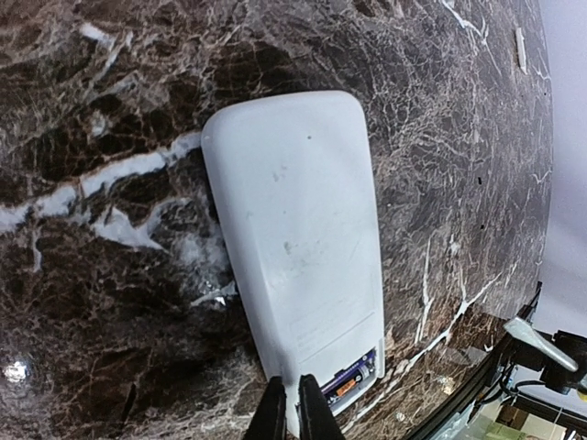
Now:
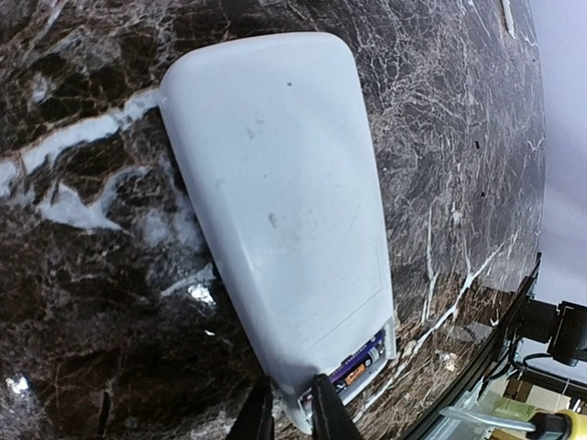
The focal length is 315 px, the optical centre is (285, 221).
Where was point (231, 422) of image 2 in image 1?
[237, 418]
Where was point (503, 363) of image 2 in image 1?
[495, 388]
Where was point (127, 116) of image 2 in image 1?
[172, 155]
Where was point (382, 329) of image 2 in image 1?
[373, 349]
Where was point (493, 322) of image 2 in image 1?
[488, 347]
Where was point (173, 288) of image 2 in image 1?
[201, 300]
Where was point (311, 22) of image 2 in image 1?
[332, 72]
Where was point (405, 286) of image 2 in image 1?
[401, 309]
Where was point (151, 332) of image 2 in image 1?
[179, 335]
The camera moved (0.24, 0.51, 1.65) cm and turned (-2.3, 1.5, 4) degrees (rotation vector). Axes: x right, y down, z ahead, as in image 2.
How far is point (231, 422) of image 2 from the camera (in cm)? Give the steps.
In image 1: (237, 418)
Lens distortion: too large to triangulate
Depth by eye ≈ 9.6 cm
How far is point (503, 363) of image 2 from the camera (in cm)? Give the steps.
In image 1: (495, 388)
Lens distortion: too large to triangulate
Depth by eye ≈ 37.6 cm
